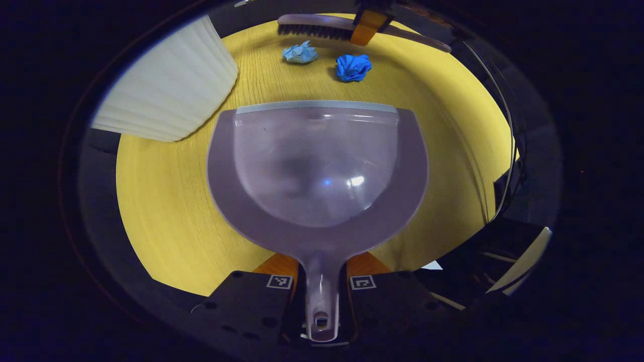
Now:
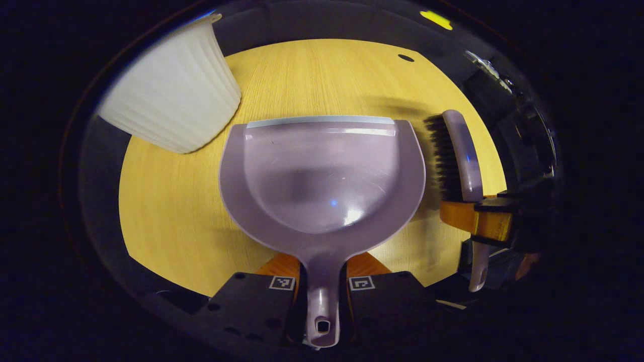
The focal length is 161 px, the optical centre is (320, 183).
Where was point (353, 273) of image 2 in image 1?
on the gripper
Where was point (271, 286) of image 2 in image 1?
on the gripper
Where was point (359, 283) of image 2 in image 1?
on the gripper
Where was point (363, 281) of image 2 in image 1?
on the gripper
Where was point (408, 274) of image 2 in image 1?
on the gripper
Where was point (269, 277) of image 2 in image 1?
on the gripper
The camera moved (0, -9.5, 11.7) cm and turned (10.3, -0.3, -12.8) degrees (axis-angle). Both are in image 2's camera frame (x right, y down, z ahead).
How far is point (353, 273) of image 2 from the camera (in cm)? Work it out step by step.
Same point in image 1: it moves with the camera, so can't triangulate
Depth by eye ≈ 8.4 cm
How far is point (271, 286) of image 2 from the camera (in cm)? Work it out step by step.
Same point in image 1: it moves with the camera, so can't triangulate
Depth by eye ≈ 6.5 cm
